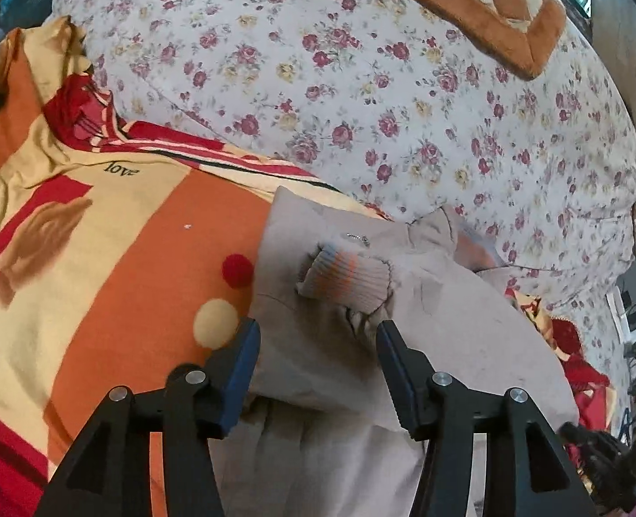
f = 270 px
Question: From where the camera stands, is the surface at [165, 358] or the surface at [239, 439] closer?
Answer: The surface at [239, 439]

Question: Which sits closer to the camera, the surface at [326, 359] or the surface at [386, 60], in this frame?
Answer: The surface at [326, 359]

Question: Camera-wise, the surface at [277, 362] or the surface at [479, 88], which is closer?
Answer: The surface at [277, 362]

Question: what is distance of the surface at [213, 163] to the camera
Round it.
Answer: Roughly 28 cm

Question: Estimate the distance that separates the surface at [277, 362] and the surface at [386, 60]. Round it.
Answer: Roughly 35 cm

Question: I'm wondering how far the surface at [165, 358] is from the surface at [239, 439]. Round it.
Answer: Roughly 7 cm

